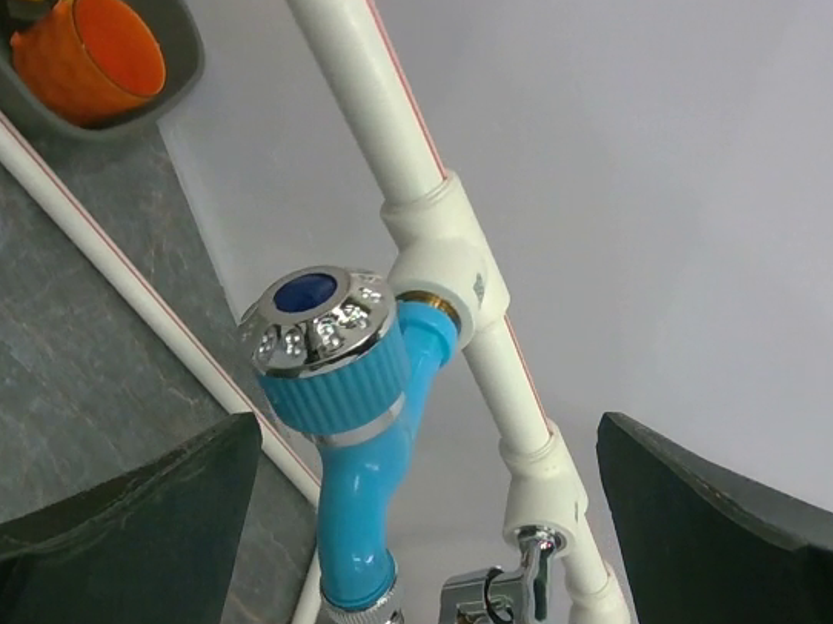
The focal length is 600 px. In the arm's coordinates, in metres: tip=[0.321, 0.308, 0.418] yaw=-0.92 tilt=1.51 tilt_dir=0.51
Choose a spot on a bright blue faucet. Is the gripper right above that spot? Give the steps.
Bright blue faucet: at (349, 358)
Going straight down, the gripper lands at: (376, 435)
Gap right in the image ≈ -0.025 m
Gap up in the image ≈ 0.007 m
Image right, in the arm's axes = (cos(yaw), sin(yaw)) = (cos(-0.92), sin(-0.92)) = (0.606, -0.796)
Image up, in the arm's axes = (-sin(yaw), cos(yaw)) = (0.796, 0.606)
Move = gap right * image right + gap up * image up = -0.025 * (0.606, -0.796) + 0.007 * (0.796, 0.606) = (-0.010, 0.024) m
New position = tip + move = (0.321, 0.308) + (-0.010, 0.024) = (0.311, 0.332) m
Length of the move = sqrt((-0.010)^2 + 0.024^2) = 0.026 m
Lined up (within 0.02 m)? 0.026 >= 0.02, so no
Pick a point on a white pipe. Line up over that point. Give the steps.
White pipe: at (332, 5)
Going straight down, the gripper lands at: (376, 435)
Gap right in the image ≈ -0.047 m
Gap up in the image ≈ 0.119 m
Image right, in the arm's axes = (cos(yaw), sin(yaw)) = (cos(-0.92), sin(-0.92)) = (0.606, -0.796)
Image up, in the arm's axes = (-sin(yaw), cos(yaw)) = (0.796, 0.606)
Move = gap right * image right + gap up * image up = -0.047 * (0.606, -0.796) + 0.119 * (0.796, 0.606) = (0.066, 0.110) m
New position = tip + move = (0.321, 0.308) + (0.066, 0.110) = (0.387, 0.418) m
Length of the move = sqrt(0.066^2 + 0.110^2) = 0.128 m
Lined up to begin with (within 0.02 m)? 0.128 >= 0.02, so no
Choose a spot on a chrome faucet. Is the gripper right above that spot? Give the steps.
Chrome faucet: at (483, 601)
Going straight down, the gripper lands at: (376, 435)
Gap right in the image ≈ 0.171 m
Gap up in the image ≈ -0.016 m
Image right, in the arm's axes = (cos(yaw), sin(yaw)) = (cos(-0.92), sin(-0.92)) = (0.606, -0.796)
Image up, in the arm's axes = (-sin(yaw), cos(yaw)) = (0.796, 0.606)
Move = gap right * image right + gap up * image up = 0.171 * (0.606, -0.796) + (-0.016) * (0.796, 0.606) = (0.091, -0.146) m
New position = tip + move = (0.321, 0.308) + (0.091, -0.146) = (0.412, 0.162) m
Length of the move = sqrt(0.091^2 + (-0.146)^2) = 0.172 m
Lined up (within 0.02 m)? 0.172 >= 0.02, so no
